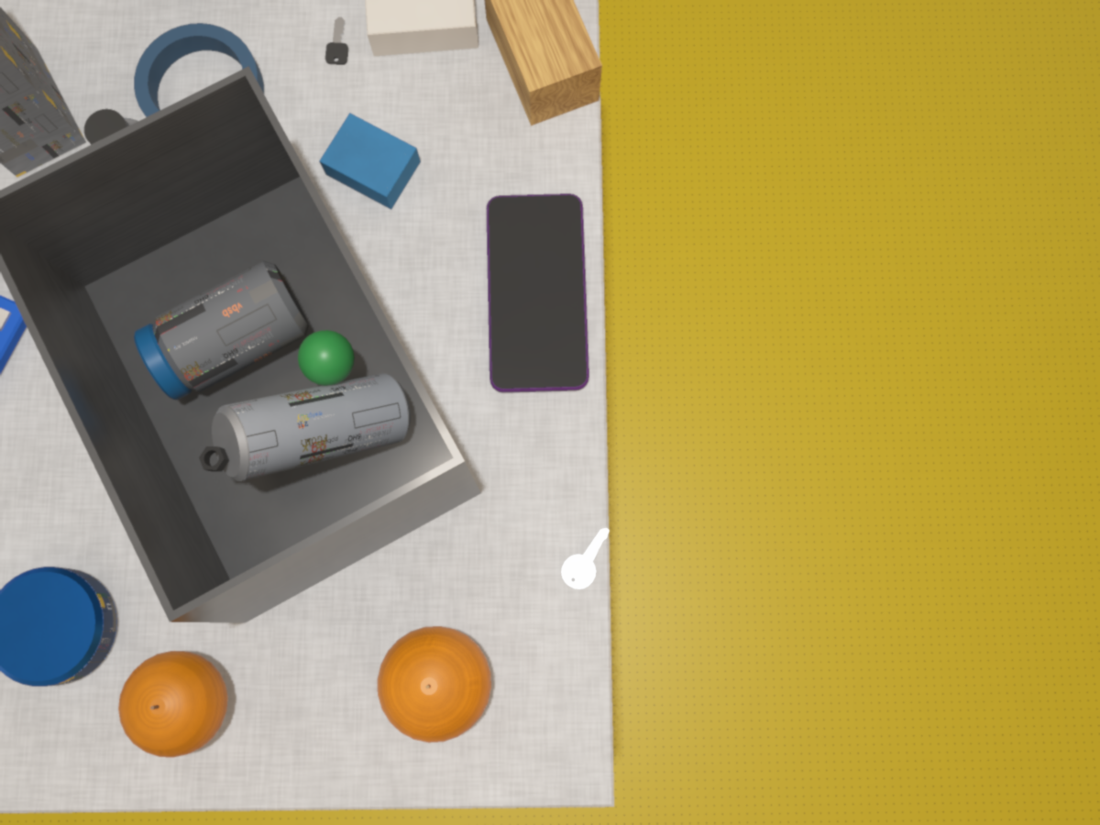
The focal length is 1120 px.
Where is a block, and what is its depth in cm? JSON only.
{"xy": [370, 160], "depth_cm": 87.6}
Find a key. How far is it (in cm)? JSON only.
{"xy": [337, 46], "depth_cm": 92.1}
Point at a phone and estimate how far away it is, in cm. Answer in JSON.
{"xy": [536, 293], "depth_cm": 87.6}
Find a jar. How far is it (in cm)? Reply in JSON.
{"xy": [221, 331], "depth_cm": 81.1}
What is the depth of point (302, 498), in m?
0.851
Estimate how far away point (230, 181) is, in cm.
85.1
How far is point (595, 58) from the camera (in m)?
0.858
